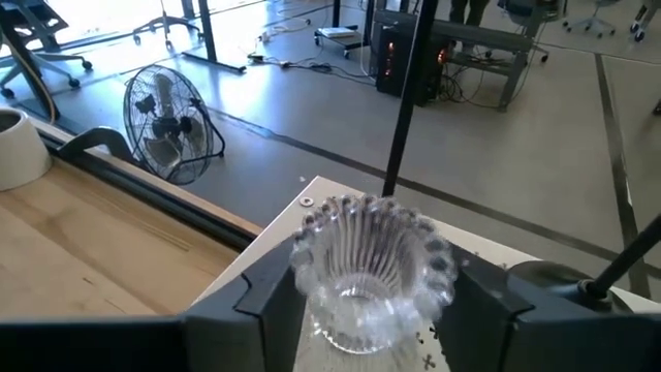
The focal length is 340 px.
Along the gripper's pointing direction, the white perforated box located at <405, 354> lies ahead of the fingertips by 16 mm.
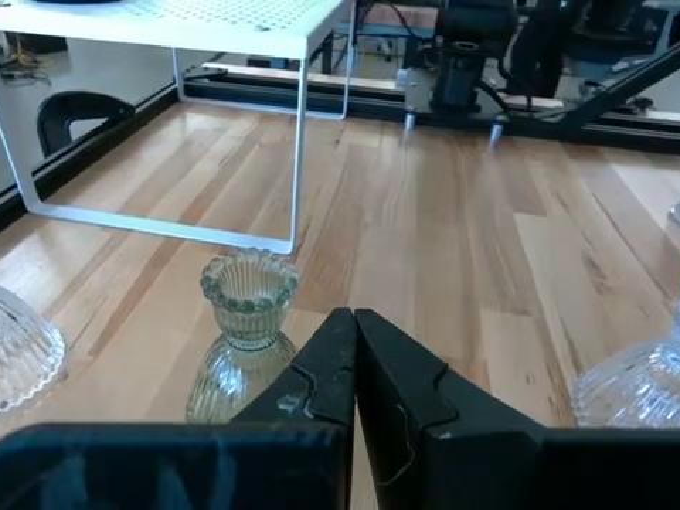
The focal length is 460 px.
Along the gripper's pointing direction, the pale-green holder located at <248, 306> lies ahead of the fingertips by 65 mm.
